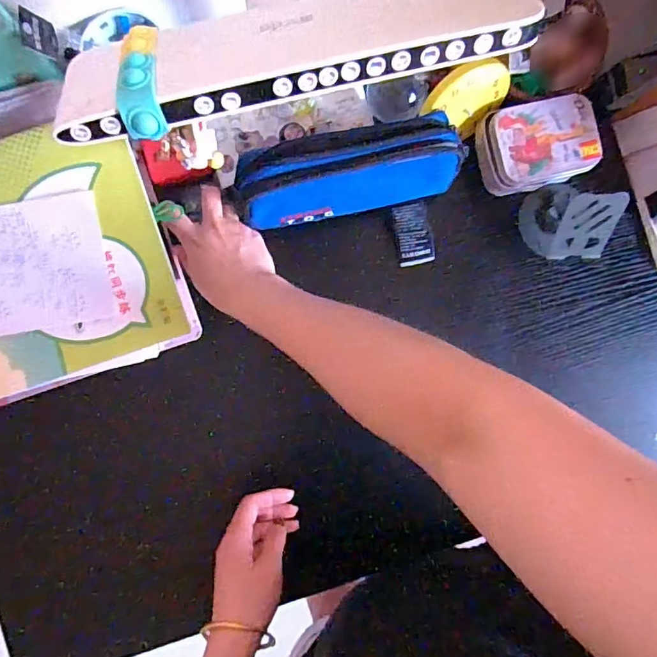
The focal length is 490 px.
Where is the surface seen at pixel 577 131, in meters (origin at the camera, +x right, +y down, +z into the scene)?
(0.254, -0.202, 0.500)

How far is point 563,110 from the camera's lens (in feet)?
1.633

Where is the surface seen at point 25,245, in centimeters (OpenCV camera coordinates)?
(-25.9, -7.1, 41.0)

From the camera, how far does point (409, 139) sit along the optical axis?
19.14 inches

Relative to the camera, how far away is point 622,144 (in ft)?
1.773

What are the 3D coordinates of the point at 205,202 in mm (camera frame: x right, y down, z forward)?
(-119, -122, 468)

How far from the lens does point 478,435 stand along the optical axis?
0.284 meters

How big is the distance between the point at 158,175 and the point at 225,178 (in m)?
0.076

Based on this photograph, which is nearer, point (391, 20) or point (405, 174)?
point (391, 20)

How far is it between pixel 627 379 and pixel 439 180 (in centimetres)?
32.4

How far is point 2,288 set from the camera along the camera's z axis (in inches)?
16.24

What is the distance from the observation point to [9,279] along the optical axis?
41.2 centimetres

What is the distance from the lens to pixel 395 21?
26.1 cm

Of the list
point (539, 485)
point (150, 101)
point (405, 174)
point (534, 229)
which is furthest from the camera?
point (534, 229)

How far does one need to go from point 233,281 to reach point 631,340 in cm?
45.6

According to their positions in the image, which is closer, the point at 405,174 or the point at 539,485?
the point at 539,485

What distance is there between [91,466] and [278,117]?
402 mm

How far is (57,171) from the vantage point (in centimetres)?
40.9

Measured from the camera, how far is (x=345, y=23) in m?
0.261

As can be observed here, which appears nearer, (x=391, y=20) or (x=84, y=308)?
(x=391, y=20)

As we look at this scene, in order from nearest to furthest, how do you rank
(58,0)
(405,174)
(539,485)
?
(539,485) → (58,0) → (405,174)

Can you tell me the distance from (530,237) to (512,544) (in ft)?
1.273

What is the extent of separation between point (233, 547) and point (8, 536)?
0.226 meters
